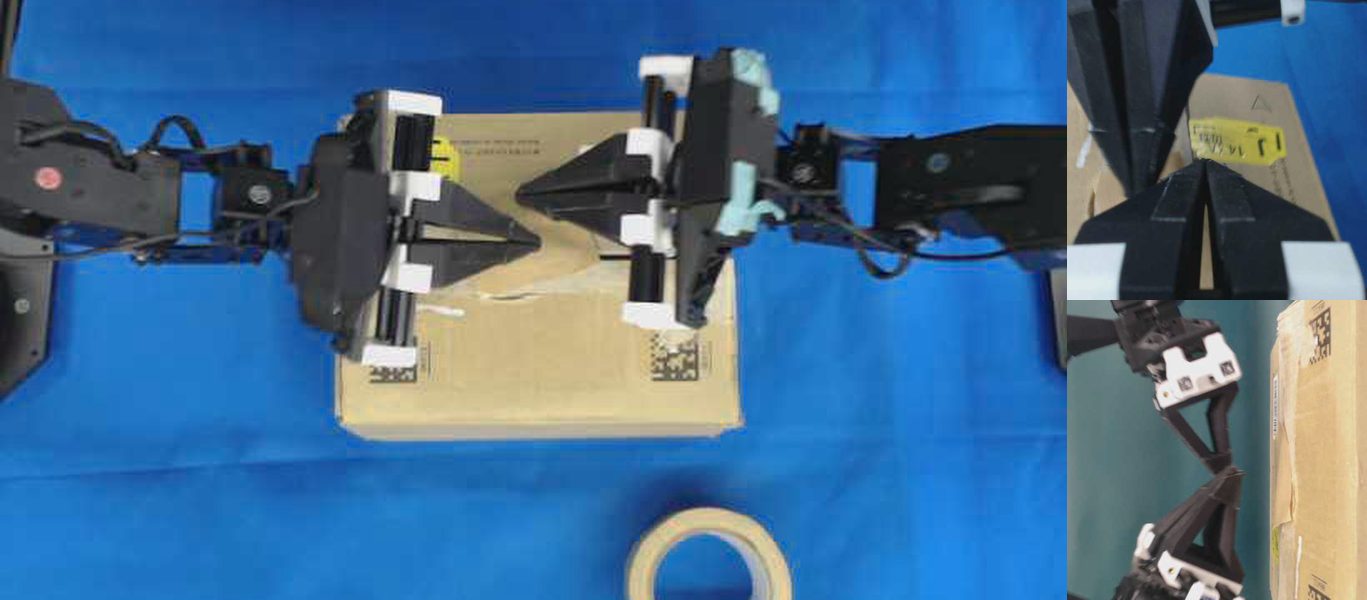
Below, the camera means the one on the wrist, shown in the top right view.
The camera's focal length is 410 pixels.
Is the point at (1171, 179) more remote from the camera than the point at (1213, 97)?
No.
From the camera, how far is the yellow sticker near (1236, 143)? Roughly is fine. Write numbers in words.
Twenty-five centimetres.
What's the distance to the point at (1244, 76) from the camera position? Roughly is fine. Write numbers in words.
Forty-six centimetres.
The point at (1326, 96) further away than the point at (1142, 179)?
Yes.
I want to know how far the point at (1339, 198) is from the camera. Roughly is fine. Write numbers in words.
Thirty-six centimetres.
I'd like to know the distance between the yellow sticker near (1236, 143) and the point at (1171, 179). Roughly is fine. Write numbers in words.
Twelve centimetres.
